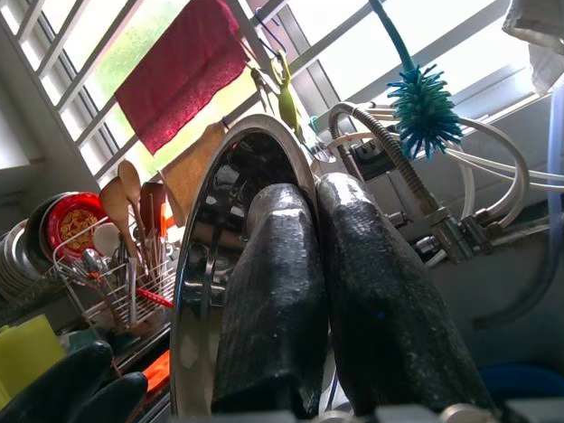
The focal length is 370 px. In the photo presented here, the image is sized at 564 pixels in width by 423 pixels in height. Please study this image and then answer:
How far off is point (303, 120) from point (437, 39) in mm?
222

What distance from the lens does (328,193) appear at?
8.7 cm

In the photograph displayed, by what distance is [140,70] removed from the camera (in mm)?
727

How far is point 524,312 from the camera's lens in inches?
17.29

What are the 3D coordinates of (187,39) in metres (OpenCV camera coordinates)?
(-0.173, -0.313, 0.639)

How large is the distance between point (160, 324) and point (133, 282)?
125mm

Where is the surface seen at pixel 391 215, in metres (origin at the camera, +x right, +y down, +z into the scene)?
(0.155, 0.005, 0.510)

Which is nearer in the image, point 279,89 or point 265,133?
point 265,133

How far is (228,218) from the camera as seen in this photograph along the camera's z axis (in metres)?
0.209

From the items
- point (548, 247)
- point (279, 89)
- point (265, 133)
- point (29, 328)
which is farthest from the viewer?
point (29, 328)

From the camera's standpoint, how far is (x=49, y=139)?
37.62 inches

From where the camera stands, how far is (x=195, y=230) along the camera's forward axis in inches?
8.30

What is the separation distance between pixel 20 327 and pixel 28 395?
662mm

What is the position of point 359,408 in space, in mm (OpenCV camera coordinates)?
(14, 37, 67)

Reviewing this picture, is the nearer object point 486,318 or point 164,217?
point 486,318

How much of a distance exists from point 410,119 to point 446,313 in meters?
0.308

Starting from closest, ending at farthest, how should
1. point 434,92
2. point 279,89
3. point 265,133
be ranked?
1. point 265,133
2. point 434,92
3. point 279,89

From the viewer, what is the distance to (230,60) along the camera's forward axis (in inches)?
24.05

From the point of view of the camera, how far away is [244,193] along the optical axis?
0.198 metres

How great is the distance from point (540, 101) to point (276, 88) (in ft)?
1.168

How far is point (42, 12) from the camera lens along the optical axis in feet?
2.938

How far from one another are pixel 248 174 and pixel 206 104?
538mm

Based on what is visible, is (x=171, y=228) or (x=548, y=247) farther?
(x=171, y=228)
